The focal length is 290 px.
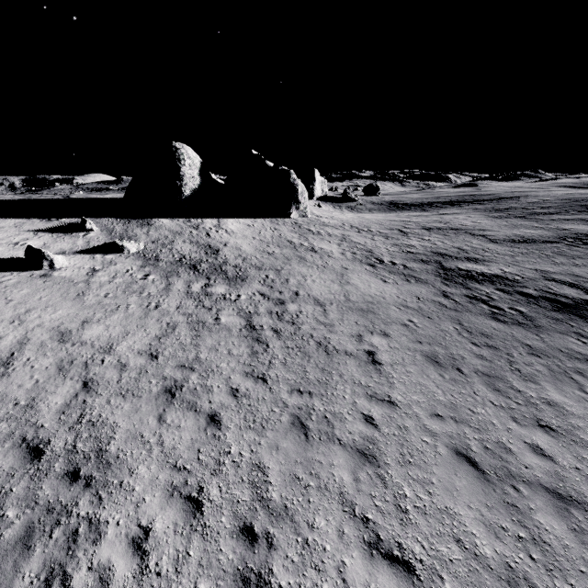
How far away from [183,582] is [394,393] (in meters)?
6.89

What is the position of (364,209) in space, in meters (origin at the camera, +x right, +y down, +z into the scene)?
(16.87, -20.18, 70.56)

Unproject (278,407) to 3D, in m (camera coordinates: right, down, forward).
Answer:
(-0.45, 3.36, 8.70)

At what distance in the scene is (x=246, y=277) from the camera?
1838 centimetres

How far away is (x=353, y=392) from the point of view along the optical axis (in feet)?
30.6

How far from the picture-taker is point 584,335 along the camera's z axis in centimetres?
1231

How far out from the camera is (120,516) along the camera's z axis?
5.80 m

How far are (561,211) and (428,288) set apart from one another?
34615mm

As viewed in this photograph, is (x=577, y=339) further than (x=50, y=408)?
Yes

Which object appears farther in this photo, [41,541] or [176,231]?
[176,231]

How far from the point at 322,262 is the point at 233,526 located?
58.1 ft

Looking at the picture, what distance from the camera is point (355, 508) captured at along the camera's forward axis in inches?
240

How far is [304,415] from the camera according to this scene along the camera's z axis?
842cm

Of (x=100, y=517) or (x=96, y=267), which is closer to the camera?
(x=100, y=517)

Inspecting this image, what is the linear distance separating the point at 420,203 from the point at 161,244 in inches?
2640

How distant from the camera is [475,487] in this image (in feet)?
21.4

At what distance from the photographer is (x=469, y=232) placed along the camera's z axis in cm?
3056

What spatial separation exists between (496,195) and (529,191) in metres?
7.79

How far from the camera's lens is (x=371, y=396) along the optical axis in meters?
9.18

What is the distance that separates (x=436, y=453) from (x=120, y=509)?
7.20 metres

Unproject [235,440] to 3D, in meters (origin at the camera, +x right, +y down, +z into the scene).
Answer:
(-1.51, 3.78, 7.59)

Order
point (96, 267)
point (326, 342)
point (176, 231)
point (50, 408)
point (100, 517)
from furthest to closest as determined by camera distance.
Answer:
1. point (176, 231)
2. point (96, 267)
3. point (326, 342)
4. point (50, 408)
5. point (100, 517)

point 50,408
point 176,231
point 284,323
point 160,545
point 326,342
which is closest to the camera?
point 160,545
